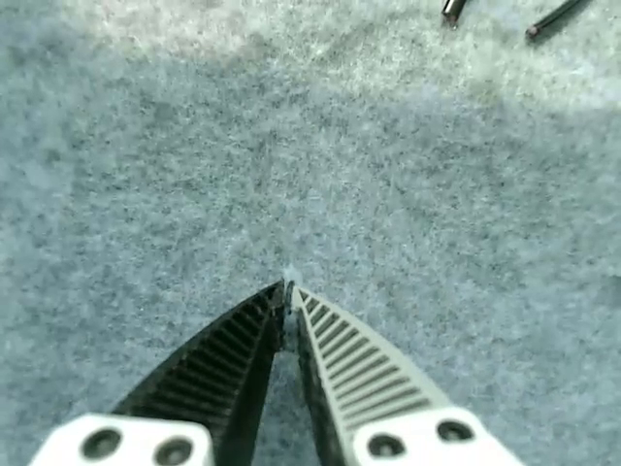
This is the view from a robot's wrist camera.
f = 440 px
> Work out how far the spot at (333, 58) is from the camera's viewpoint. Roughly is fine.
0.13 metres.
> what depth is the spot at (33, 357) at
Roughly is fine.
0.12 metres.
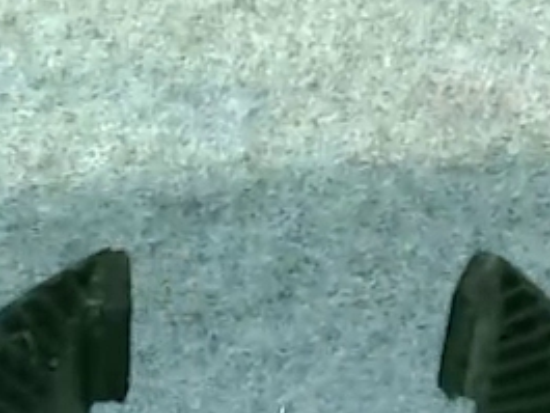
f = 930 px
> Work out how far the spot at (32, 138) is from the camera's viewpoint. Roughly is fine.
0.22 metres.
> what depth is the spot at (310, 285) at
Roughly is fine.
0.23 metres.
